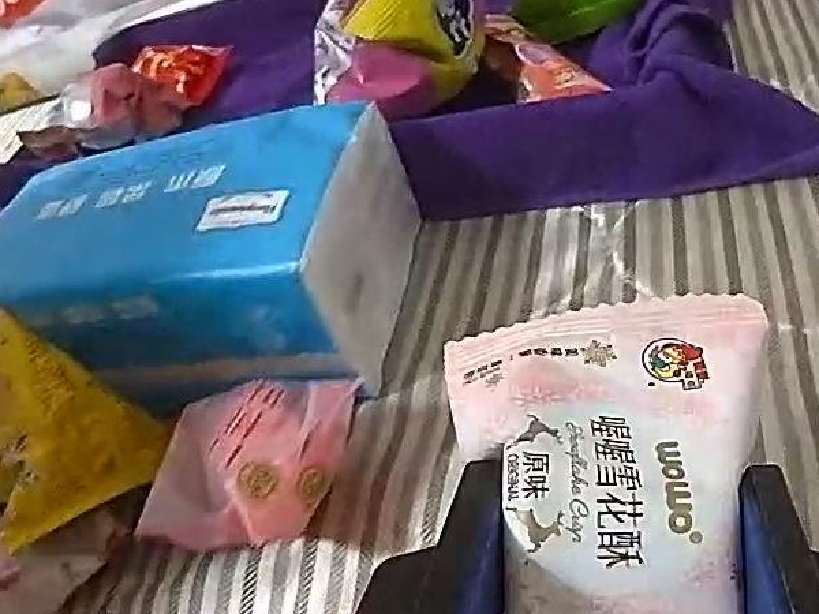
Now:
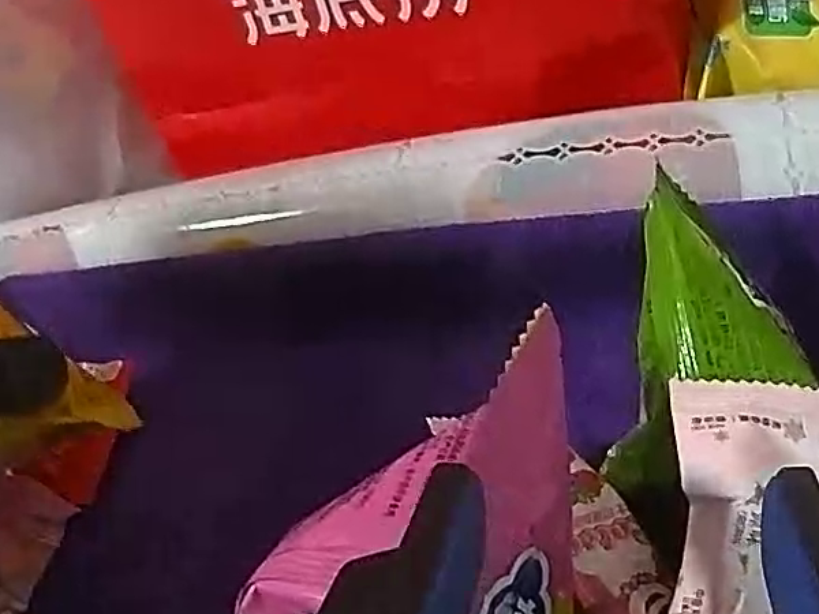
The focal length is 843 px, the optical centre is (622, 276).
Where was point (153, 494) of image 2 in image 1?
[244, 98]
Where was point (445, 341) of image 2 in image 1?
hidden
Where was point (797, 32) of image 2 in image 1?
out of view
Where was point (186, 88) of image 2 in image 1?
out of view
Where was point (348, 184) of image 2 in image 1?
out of view
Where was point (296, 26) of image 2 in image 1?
out of view
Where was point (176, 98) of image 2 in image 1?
out of view
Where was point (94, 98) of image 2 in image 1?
out of view
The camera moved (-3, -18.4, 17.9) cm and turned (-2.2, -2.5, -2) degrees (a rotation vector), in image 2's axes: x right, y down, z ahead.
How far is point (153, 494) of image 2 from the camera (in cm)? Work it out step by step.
Same point in image 1: (244, 98)
Lens distortion: too large to triangulate
Estimated depth ≈ 22.8 cm
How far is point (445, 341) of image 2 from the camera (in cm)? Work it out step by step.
Same point in image 1: hidden, so can't triangulate
Estimated depth ≈ 25.3 cm
